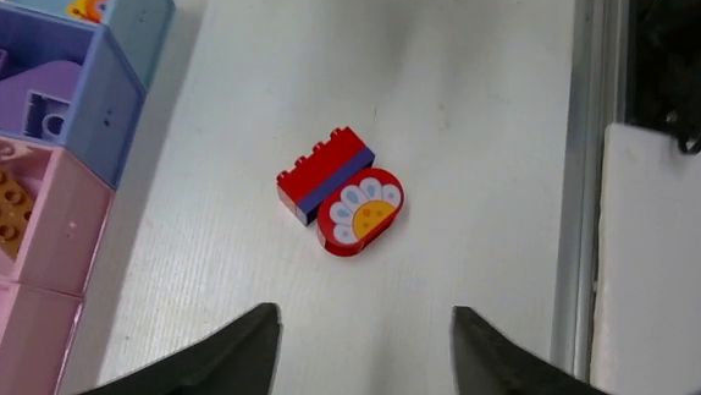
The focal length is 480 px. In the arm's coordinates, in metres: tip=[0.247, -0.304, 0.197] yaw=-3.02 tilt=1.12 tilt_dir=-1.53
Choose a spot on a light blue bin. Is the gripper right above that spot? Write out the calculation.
Light blue bin: at (141, 6)
Going straight down, the gripper lands at: (331, 346)
Gap right in the picture ≈ -0.131 m
Gap up in the picture ≈ 0.208 m
Picture right, in the arm's axes = (cos(yaw), sin(yaw)) = (cos(-3.02), sin(-3.02)) = (-0.993, -0.121)
Picture up, in the arm's axes = (-sin(yaw), cos(yaw)) = (0.121, -0.993)
Move = gap right · picture right + gap up · picture up = -0.131 · (-0.993, -0.121) + 0.208 · (0.121, -0.993) = (0.155, -0.191) m
Target = tip + move = (0.247, -0.304) + (0.155, -0.191) = (0.402, -0.495) m
Distance to move = √(0.155² + (-0.191)²) = 0.246 m
Lined up (within 0.02 m)? 0.246 ≥ 0.02, so no
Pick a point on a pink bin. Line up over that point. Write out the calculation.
Pink bin: at (73, 199)
Going straight down, the gripper lands at: (331, 346)
Gap right in the picture ≈ -0.154 m
Gap up in the picture ≈ 0.078 m
Picture right, in the arm's axes = (cos(yaw), sin(yaw)) = (cos(-3.02), sin(-3.02)) = (-0.993, -0.121)
Picture up, in the arm's axes = (-sin(yaw), cos(yaw)) = (0.121, -0.993)
Move = gap right · picture right + gap up · picture up = -0.154 · (-0.993, -0.121) + 0.078 · (0.121, -0.993) = (0.162, -0.059) m
Target = tip + move = (0.247, -0.304) + (0.162, -0.059) = (0.409, -0.363) m
Distance to move = √(0.162² + (-0.059)²) = 0.172 m
Lined up before the move (within 0.02 m)? 0.172 ≥ 0.02, so no
